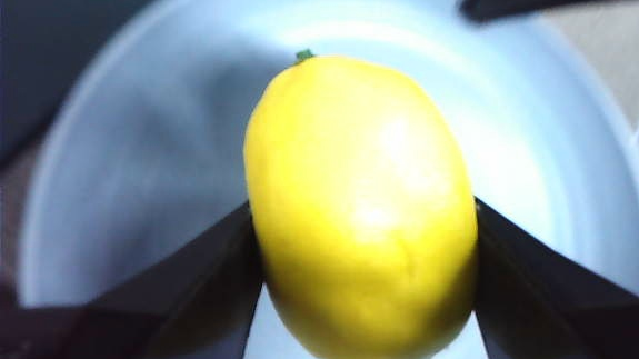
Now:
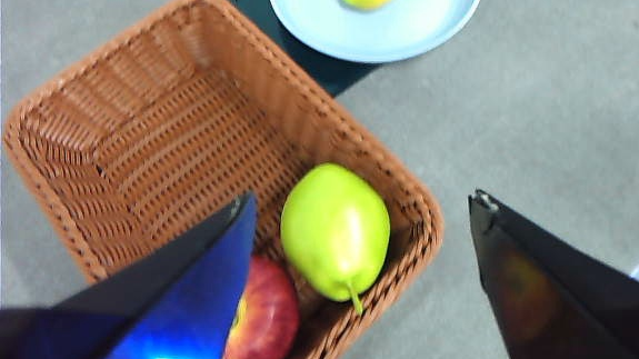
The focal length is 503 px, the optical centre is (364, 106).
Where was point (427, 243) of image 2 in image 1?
out of view
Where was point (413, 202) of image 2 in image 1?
out of view
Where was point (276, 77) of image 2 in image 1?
out of view
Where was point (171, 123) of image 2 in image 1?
out of view
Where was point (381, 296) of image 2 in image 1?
out of view
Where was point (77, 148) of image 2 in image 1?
out of view
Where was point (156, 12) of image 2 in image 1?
out of view
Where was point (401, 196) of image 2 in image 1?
out of view
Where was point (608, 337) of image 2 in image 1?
on the gripper
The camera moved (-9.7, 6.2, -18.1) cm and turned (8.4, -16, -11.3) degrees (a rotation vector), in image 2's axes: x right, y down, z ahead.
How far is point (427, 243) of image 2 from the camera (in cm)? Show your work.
Match in image 1: out of view, so can't triangulate
Estimated depth ≈ 32.2 cm
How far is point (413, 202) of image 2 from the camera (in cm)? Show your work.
Match in image 1: out of view, so can't triangulate
Estimated depth ≈ 33.8 cm
